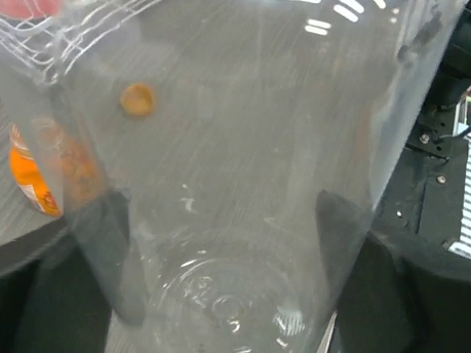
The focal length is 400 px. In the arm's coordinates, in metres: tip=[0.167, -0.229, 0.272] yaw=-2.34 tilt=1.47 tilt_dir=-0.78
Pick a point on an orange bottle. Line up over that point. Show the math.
Orange bottle: pixel (24, 168)
Where the gripper would land: (204, 323)
Gap right in the image ≈ -0.155 m
Gap up in the image ≈ 0.102 m
Image right, in the arm's axes = (cos(yaw), sin(yaw)) = (cos(-2.34), sin(-2.34)) = (-0.696, -0.718)
Image up, in the arm's axes = (-sin(yaw), cos(yaw)) = (0.718, -0.696)
Move = gap right * image right + gap up * image up = -0.155 * (-0.696, -0.718) + 0.102 * (0.718, -0.696) = (0.181, 0.040) m
Goal = tip + move = (0.167, -0.229) + (0.181, 0.040) = (0.348, -0.189) m
Length of the move = sqrt(0.181^2 + 0.040^2) = 0.185 m
Lined up before moving (within 0.02 m)? 0.185 >= 0.02, so no
